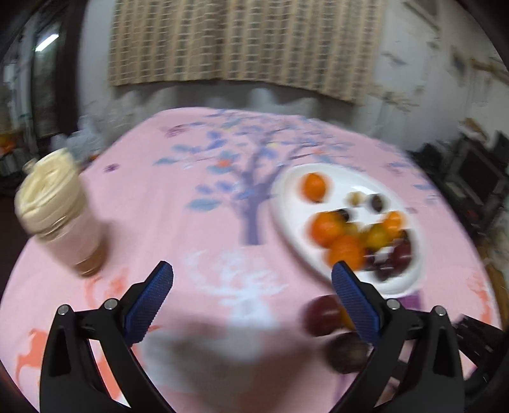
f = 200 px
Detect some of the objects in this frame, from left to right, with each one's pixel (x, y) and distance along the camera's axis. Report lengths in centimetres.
1. white oval plate: [292, 213], 25.9 cm
2. orange fruit: [314, 186], 26.8 cm
3. dark brown round fruit: [322, 316], 13.8 cm
4. orange fruit: [325, 227], 20.6 cm
5. dark brown round fruit: [346, 353], 11.9 cm
6. dark brown round fruit: [346, 215], 22.9 cm
7. orange fruit: [348, 249], 17.8 cm
8. dark brown round fruit: [370, 256], 18.9 cm
9. dark brown round fruit: [377, 203], 28.4 cm
10. orange fruit: [377, 238], 20.5 cm
11. dark brown round fruit: [385, 270], 17.8 cm
12. orange fruit: [393, 223], 22.8 cm
13. dark brown round fruit: [401, 256], 18.2 cm

